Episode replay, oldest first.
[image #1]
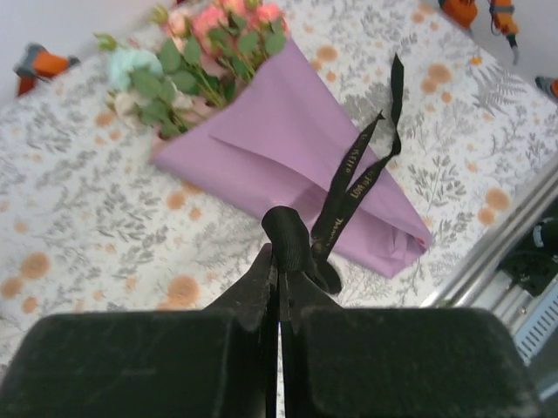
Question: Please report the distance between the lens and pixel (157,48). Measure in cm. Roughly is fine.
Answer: It's roughly 64 centimeters from the lens.

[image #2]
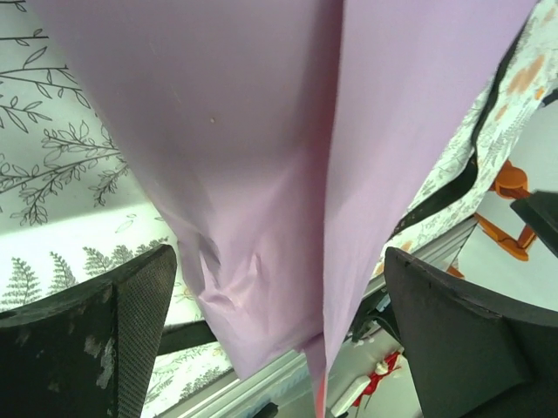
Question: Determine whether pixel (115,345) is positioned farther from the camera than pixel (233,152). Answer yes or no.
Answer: no

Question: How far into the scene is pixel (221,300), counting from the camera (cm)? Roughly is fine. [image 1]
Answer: About 9 centimeters.

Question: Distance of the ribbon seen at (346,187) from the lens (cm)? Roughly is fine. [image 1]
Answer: The ribbon seen at (346,187) sits about 49 centimeters away.

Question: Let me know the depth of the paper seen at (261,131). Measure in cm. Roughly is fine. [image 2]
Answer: Approximately 15 centimeters.

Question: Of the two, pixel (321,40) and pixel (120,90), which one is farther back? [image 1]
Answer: It would be pixel (321,40).

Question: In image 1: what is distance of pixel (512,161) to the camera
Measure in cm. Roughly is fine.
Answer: It's roughly 60 centimeters from the lens.

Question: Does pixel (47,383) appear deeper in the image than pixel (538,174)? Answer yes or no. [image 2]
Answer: no

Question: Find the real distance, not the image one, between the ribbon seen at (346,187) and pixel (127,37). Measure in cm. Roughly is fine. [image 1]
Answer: Approximately 51 centimeters.

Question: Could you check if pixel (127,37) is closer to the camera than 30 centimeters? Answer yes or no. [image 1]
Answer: no

